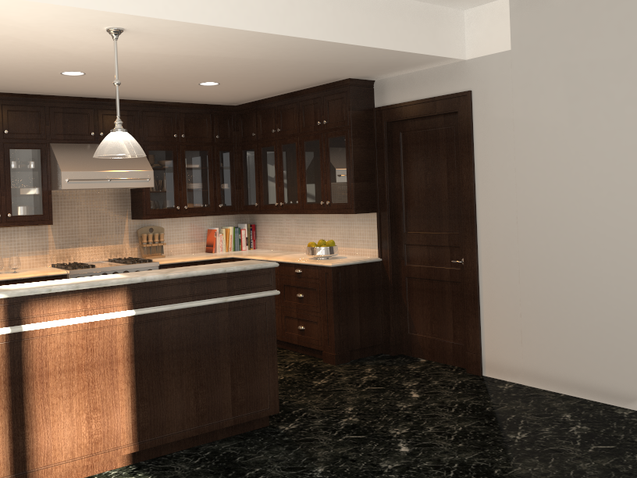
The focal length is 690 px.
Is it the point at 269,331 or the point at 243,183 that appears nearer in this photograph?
the point at 269,331

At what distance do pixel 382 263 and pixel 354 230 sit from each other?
0.49m

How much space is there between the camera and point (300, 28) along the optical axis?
4.56 m

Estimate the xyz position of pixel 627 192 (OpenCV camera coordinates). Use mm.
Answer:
(2072, -315, 4677)

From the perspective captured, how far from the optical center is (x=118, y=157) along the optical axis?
4314mm

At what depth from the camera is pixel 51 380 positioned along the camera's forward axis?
3701mm

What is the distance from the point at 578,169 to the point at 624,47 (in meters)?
0.88

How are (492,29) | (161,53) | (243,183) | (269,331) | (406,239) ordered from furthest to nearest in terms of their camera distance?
(243,183) > (406,239) > (492,29) > (161,53) > (269,331)

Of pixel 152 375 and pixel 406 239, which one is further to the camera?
pixel 406 239

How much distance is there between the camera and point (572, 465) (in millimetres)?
3890

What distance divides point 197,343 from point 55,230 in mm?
3366

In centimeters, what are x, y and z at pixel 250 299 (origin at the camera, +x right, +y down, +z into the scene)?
(-44, 39, 447)

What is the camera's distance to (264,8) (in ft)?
14.4

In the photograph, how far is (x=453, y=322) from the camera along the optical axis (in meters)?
6.07

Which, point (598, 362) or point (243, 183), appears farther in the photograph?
point (243, 183)

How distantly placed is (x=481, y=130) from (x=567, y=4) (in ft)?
3.78

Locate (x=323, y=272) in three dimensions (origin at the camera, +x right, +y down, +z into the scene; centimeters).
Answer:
(4, 30, 630)

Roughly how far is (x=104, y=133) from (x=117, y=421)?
377cm

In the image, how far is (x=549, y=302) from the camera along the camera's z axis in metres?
5.21

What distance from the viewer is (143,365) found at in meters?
4.03

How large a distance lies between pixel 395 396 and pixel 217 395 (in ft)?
5.00

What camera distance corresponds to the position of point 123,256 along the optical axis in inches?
290

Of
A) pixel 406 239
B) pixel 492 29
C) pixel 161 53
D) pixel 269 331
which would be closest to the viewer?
pixel 269 331
